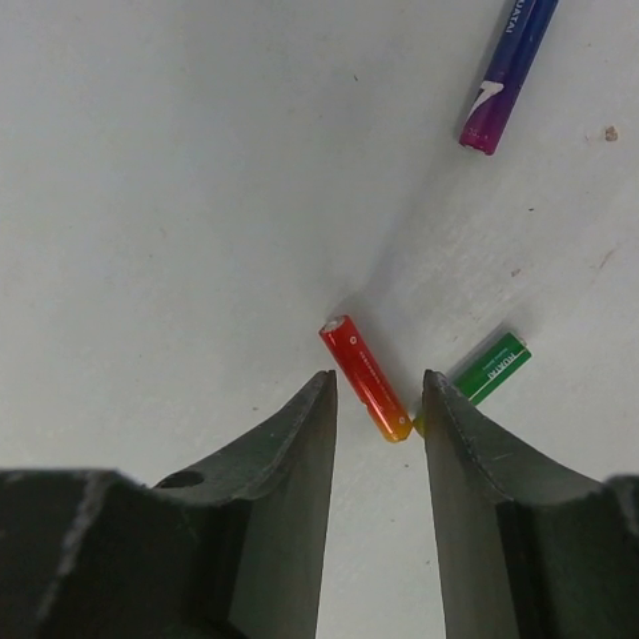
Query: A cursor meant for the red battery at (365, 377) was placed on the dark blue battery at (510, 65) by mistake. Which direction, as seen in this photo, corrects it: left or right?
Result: left
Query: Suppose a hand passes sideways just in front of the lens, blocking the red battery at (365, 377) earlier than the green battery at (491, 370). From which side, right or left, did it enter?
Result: left
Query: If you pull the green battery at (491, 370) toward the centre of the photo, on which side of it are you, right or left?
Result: left
